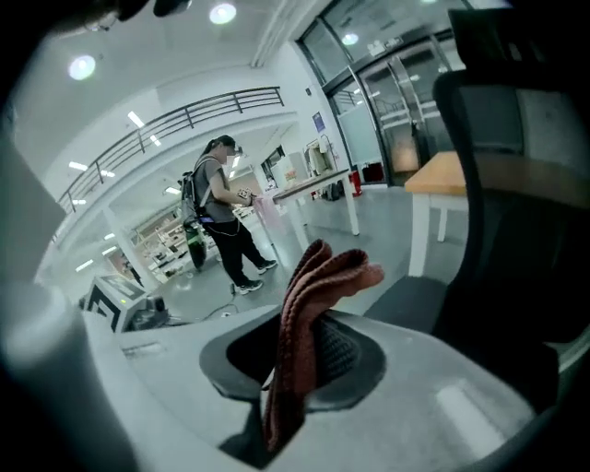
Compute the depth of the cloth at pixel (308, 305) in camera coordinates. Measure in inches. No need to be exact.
~3 inches
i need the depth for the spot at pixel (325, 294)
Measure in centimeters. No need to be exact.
~9 centimeters
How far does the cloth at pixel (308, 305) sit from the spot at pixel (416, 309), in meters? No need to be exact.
~0.16 meters
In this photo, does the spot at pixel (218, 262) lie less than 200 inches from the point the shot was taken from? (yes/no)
yes
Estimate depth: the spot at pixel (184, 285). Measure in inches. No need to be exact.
~82 inches
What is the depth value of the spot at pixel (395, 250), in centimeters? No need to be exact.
~112 centimeters
